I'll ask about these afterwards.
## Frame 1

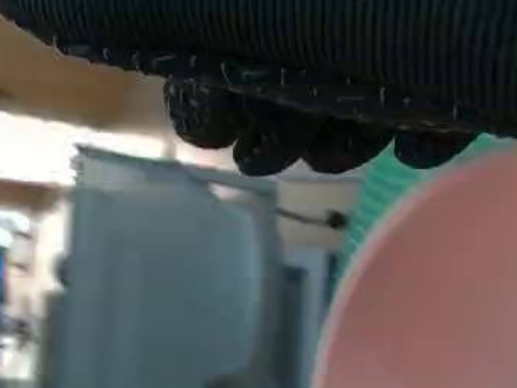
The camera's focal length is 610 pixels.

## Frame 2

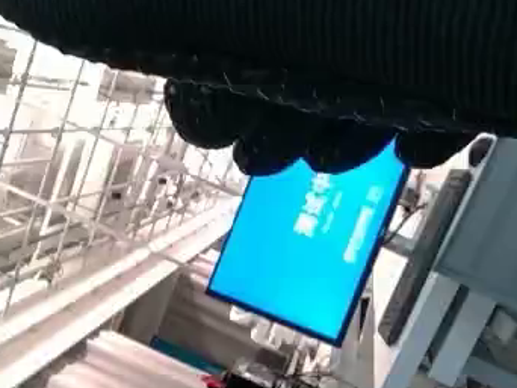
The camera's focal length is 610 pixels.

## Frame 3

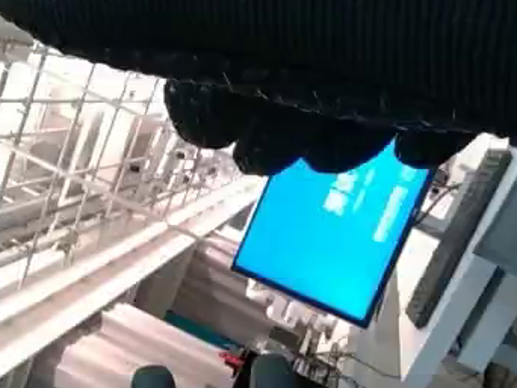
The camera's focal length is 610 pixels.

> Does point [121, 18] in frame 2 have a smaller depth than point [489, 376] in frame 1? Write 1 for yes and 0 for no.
1
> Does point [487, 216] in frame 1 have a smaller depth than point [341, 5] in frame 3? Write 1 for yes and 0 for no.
0
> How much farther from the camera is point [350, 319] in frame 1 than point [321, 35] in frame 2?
111 millimeters.
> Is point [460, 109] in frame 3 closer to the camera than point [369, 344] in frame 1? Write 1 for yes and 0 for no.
1
